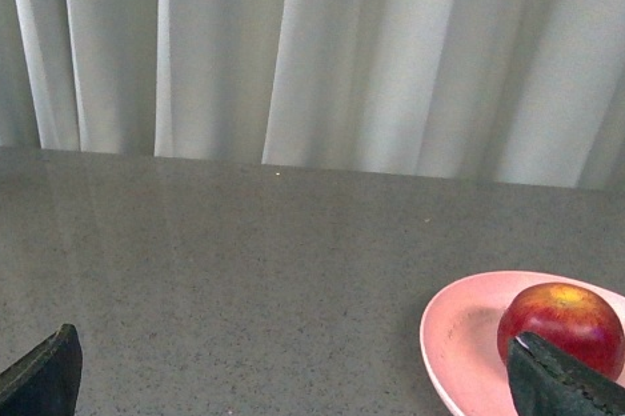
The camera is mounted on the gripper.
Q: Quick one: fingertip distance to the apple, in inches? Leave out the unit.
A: 13.5
